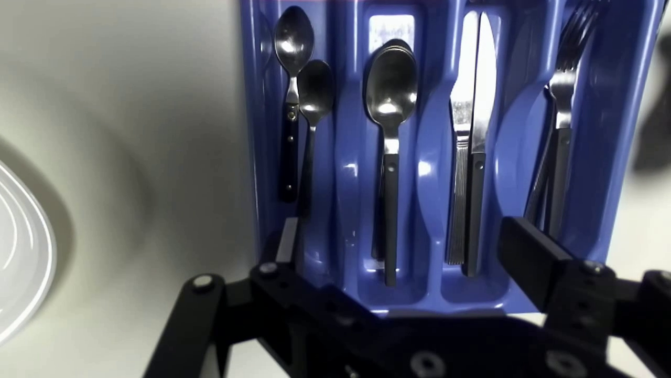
Question: Depth reading at the fork at pixel (x=563, y=100), in centimeters?
Answer: 29 cm

Question: What's the depth of the spot at (x=375, y=41) in this frame, in centimeters?
Answer: 27 cm

Question: I'd like the distance from the camera to the spot at (x=422, y=62). [centimeters]
Answer: 27 cm

Question: Where along the depth axis is the black-handled teaspoon at pixel (x=292, y=107), counting from the camera, in centimeters?
Answer: 28 cm

Question: Of the spot at (x=361, y=355) and the spot at (x=60, y=102), which sits deeper in the scene?
Answer: The spot at (x=60, y=102)

Question: Is the slimmer teaspoon at pixel (x=315, y=94) more distant from the camera than 20 cm?
Answer: Yes

Question: Estimate the distance between the camera and the spot at (x=98, y=209). [centimeters]
Answer: 30 cm

Question: Where along the depth axis is the spot at (x=315, y=155), counting from the camera, in centimeters?
Answer: 29 cm

